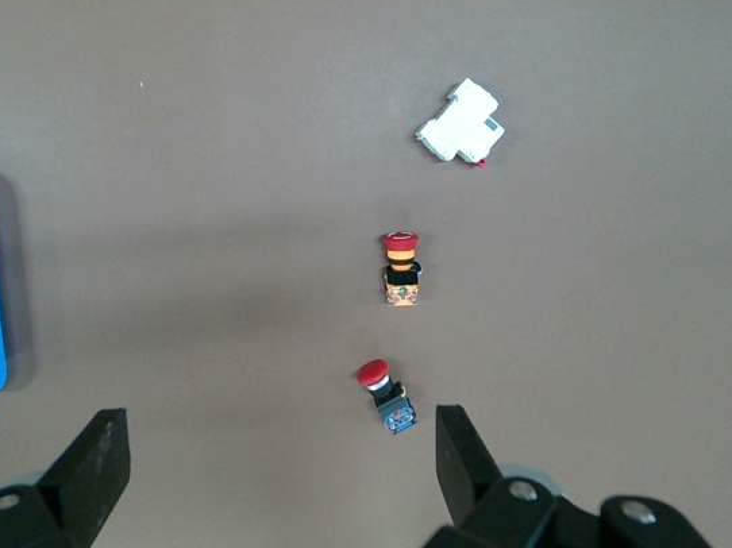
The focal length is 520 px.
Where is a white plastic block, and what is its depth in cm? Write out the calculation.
Pixel: (465, 132)
Endpoints: (440, 157), (492, 96)
Size in the image = sqrt((492 - 440)^2 + (157 - 96)^2) = 80 px
True size: about 8.0 cm
Distance from the camera = focal length * true size / size in the image = 520 * 8.0 / 80 = 52.0 cm
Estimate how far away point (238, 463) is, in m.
0.631
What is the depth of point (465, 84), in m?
0.531
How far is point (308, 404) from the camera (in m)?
0.617
